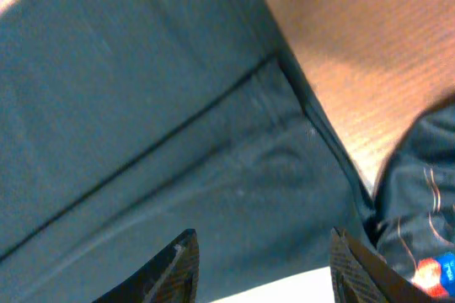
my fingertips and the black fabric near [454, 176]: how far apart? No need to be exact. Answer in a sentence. The gap from the gripper tips to the black fabric near [454, 176] is around 15 cm.
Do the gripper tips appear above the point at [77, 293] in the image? Yes.
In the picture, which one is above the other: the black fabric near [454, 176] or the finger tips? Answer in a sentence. The black fabric near [454, 176] appears above the finger tips in the picture.
